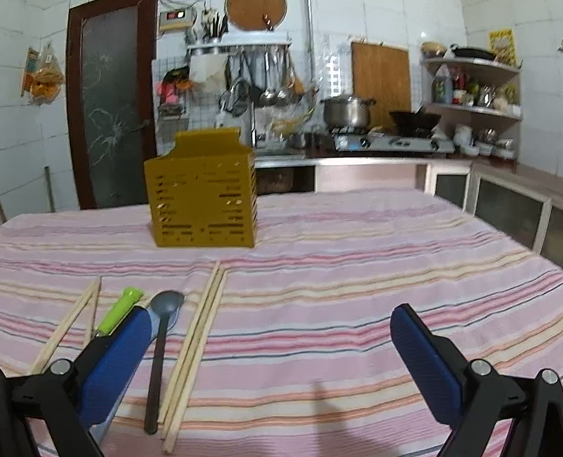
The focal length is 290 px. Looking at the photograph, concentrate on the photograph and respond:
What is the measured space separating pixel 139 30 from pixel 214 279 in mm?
1756

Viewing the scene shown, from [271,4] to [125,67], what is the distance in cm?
96.3

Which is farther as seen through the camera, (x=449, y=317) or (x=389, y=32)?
(x=389, y=32)

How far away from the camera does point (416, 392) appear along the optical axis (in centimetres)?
16.4

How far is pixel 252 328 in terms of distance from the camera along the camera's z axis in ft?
0.801

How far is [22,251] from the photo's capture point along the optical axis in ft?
1.191

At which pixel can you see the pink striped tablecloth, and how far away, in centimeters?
[362, 270], 32.7 centimeters

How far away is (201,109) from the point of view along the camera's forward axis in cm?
153.3

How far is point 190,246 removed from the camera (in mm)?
409

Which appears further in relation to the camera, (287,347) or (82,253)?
(82,253)

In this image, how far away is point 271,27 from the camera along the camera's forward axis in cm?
140.5

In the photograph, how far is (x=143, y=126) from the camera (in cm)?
151.8

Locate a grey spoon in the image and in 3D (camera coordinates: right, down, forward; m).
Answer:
[160,350], at (-0.099, 0.102, 0.210)

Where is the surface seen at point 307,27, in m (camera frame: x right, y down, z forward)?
(0.174, -1.215, 1.444)

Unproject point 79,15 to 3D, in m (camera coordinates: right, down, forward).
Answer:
(-1.297, -1.386, 1.135)

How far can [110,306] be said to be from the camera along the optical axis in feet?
0.864

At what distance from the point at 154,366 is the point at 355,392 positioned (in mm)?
152

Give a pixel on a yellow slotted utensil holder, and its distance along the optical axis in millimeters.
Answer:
[202,195], 382 millimeters

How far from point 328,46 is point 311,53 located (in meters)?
0.138

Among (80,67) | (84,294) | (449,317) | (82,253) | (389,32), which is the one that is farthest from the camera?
(389,32)
